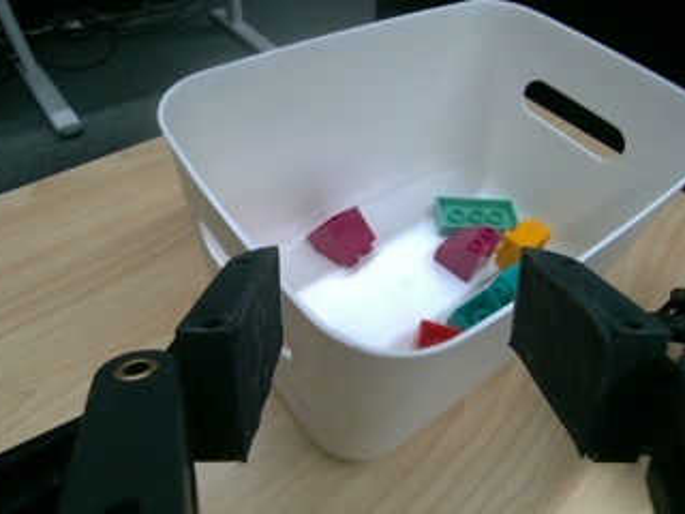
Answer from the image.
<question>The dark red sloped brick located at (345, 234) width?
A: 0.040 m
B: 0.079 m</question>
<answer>A</answer>
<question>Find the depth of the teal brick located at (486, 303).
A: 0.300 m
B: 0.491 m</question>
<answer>A</answer>
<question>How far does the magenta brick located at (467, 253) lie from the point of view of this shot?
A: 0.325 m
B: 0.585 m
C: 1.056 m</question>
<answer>A</answer>
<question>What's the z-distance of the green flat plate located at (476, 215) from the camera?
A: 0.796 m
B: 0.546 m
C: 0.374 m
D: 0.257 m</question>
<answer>C</answer>
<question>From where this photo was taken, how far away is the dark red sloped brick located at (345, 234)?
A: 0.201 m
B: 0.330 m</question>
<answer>B</answer>
